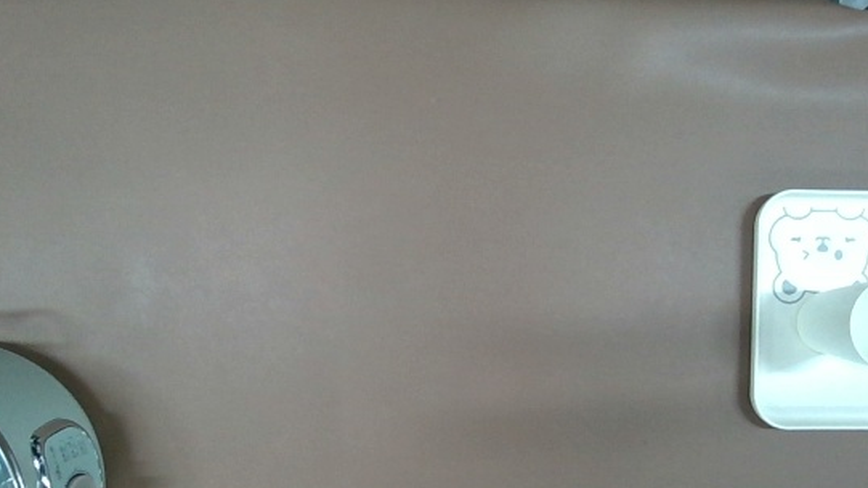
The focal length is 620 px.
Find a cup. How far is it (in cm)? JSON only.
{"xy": [865, 326], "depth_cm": 49.8}
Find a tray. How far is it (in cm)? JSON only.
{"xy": [849, 397], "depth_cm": 57.8}
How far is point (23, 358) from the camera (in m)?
0.54
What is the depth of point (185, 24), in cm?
56.1
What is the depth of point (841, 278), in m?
0.58
